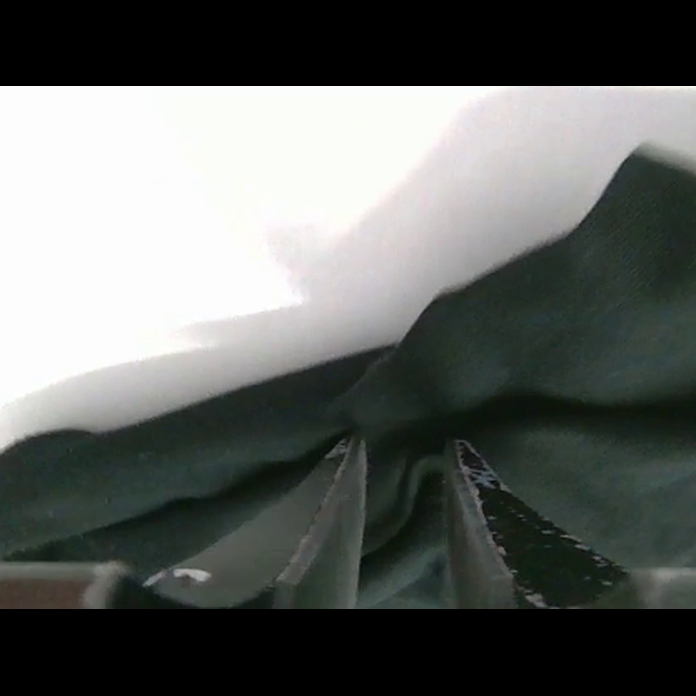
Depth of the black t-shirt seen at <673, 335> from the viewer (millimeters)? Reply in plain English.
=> It's roughly 139 mm from the lens.
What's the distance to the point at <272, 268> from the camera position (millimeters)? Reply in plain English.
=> Its depth is about 142 mm.
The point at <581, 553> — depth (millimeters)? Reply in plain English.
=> The camera is 80 mm from the point at <581, 553>.
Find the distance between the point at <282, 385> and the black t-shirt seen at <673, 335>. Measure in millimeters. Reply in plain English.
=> Roughly 90 mm.
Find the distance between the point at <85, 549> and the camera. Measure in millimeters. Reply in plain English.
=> About 171 mm.
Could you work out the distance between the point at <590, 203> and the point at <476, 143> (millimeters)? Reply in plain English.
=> Estimated: 30 mm.
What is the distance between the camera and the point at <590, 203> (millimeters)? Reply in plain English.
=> The camera is 139 mm from the point at <590, 203>.
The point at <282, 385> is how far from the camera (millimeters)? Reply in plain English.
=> Roughly 158 mm.
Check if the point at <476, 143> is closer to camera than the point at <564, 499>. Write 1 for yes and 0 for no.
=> 1
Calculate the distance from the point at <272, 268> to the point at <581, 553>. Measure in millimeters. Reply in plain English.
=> Around 88 mm.
